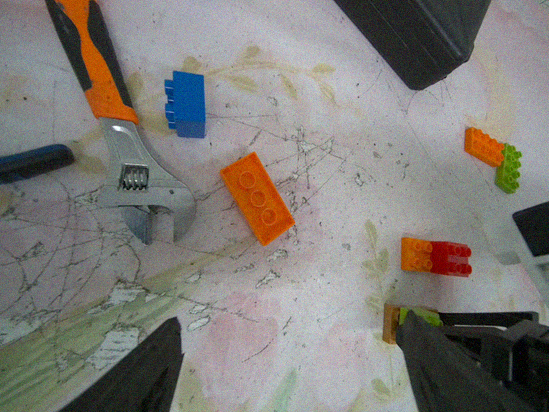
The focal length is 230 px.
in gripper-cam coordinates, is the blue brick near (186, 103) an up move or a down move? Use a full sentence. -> In my own camera frame, to point at the blue brick near (186, 103) I have to go up.
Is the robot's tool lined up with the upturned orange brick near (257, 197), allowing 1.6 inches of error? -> Yes.
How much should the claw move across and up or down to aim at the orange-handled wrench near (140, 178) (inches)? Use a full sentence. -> Centering the claw on the orange-handled wrench near (140, 178) means moving it 4.0 inches to the left and 1.2 inches up.
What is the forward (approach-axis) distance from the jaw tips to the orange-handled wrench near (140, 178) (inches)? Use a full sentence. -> Looking down the gripper's axis, the fingertips are behind the orange-handled wrench near (140, 178) by 3.2 inches.
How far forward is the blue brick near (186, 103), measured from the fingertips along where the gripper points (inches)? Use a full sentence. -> Counting only the direction the gripper points, the blue brick near (186, 103) is ahead of the jaw tips by 3.9 inches.
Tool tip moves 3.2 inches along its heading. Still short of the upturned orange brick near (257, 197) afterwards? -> Yes.
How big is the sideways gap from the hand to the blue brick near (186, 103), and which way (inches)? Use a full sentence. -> To be in line with the blue brick near (186, 103), the fingertips should slide 2.8 inches to the left.
